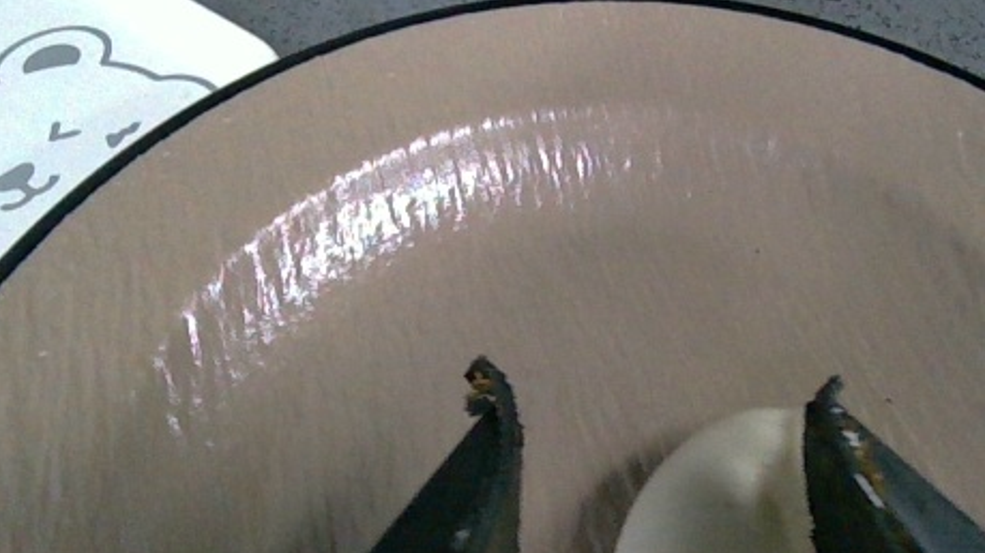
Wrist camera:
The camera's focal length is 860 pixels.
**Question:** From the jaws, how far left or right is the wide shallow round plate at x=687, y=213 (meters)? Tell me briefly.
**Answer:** It's 0.015 m to the right.

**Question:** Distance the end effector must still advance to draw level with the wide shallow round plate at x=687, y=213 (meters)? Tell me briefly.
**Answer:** Looks like 0.084 m.

